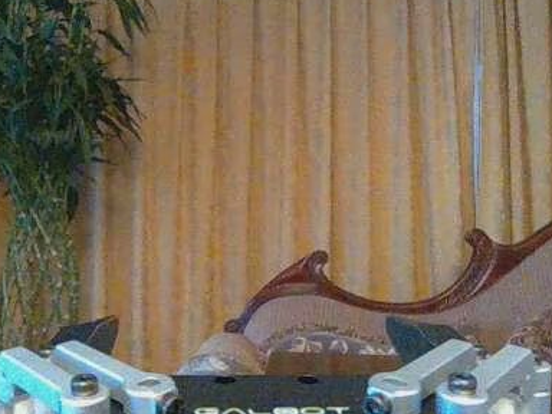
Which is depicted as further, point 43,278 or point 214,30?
point 214,30

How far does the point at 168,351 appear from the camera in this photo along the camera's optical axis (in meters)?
2.643

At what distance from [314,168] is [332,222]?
25.7cm

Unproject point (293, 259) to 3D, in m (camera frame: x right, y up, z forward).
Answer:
(0.078, -0.237, 2.585)

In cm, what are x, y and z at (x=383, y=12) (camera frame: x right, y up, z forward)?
(48.7, 89.3, 260.8)

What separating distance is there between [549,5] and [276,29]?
1.220 m

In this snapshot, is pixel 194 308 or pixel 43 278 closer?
pixel 43 278

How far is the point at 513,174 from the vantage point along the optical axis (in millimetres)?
2570

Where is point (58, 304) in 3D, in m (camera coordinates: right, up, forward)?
(-0.815, -0.364, 2.054)

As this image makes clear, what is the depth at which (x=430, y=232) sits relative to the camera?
2570mm

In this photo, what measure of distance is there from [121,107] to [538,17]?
188.2cm

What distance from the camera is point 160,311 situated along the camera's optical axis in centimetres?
264.9

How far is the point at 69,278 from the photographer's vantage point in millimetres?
2047

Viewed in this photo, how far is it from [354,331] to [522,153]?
126.3 cm

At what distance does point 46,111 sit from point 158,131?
29.35 inches

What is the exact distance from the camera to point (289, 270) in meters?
2.090

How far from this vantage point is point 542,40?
2.594m

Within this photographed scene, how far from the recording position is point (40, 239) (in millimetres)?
2011

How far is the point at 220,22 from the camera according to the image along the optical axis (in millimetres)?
2642

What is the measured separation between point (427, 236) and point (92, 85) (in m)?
1.564
